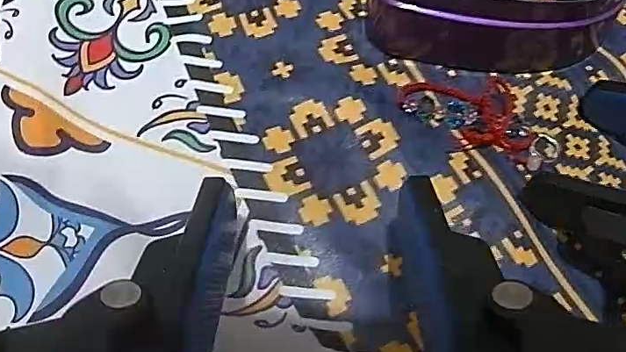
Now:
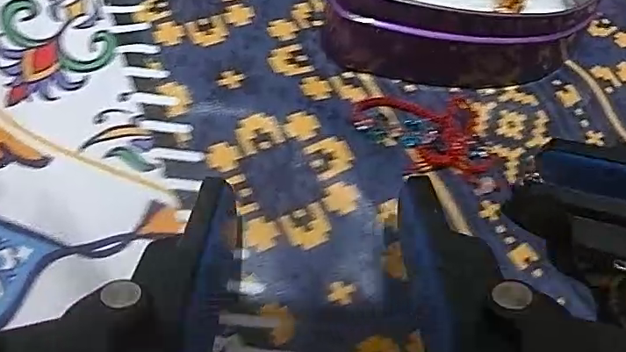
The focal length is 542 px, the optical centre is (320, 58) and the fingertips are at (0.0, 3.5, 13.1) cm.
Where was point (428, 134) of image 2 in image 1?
[469, 116]
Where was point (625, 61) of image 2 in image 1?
out of view
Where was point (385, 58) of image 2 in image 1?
[430, 45]
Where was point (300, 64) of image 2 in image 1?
[347, 53]
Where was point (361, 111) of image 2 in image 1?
[406, 95]
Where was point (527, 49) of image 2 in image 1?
[561, 34]
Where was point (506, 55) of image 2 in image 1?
[542, 40]
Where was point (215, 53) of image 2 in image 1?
[266, 44]
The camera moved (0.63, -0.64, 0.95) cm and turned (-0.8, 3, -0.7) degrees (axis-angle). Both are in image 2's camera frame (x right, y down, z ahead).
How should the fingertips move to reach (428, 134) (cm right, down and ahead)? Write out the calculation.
In image 1: (469, 116)
Lens distortion: small
With the camera's turn undone = (469, 116) rotated by (0.8, -3, 0.7) degrees = (438, 109)
Disparity in y = 109 - 134 = -25 px
Pixels from centre = 109 - 58 = 51 px
Depth = (focal length · move down - pixels from centre · move ahead) / disparity = (542 · (-0.64) - 51 · 0.95) / (-25) = (-346.88 - 48.45) / (-25) = -395.33 / (-25) = 15.8 cm
Right of the camera = (x - centre x) · depth / focal length = (428 - 320) · 15.8 / 542 = 3.1 cm
Down from the camera = (y - centre y) · depth / focal length = (134 - 58) · 15.8 / 542 = 2.2 cm
From the fingertips = (right, down, depth) - fingertips = (3.1, 2.2, 15.8) - (0.0, 3.5, 13.1) = (3.1, -1.3, 2.7) cm
Between the fingers? no
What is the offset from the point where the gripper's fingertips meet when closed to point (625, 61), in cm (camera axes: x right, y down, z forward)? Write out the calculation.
In image 1: out of view, so can't triangulate
Depth by eye ≈ 17.9 cm
Right of the camera ≈ 11.4 cm
Down from the camera ≈ 0.1 cm
From the fingertips = (right, down, depth) - fingertips = (11.4, 0.1, 17.9) - (0.0, 3.5, 13.1) = (11.4, -3.4, 4.8) cm
Between the fingers? no
